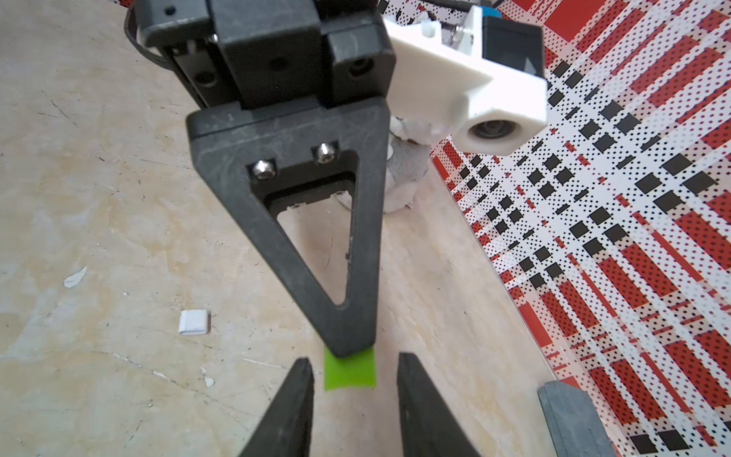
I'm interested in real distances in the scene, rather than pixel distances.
The Euclidean distance from the spot at (406, 422) to the spot at (475, 74) measures 115 mm.
The Euclidean distance from the spot at (653, 431) to the spot at (85, 164) measures 716 mm.
The Euclidean distance from the spot at (76, 182) to the spot at (20, 222) measures 49 mm.
Of the spot at (653, 431) and the spot at (475, 74), the camera is closer to the spot at (475, 74).
For the spot at (76, 182) versus the spot at (406, 422), the deeper object is the spot at (76, 182).
The spot at (556, 339) sits 500 mm from the camera.
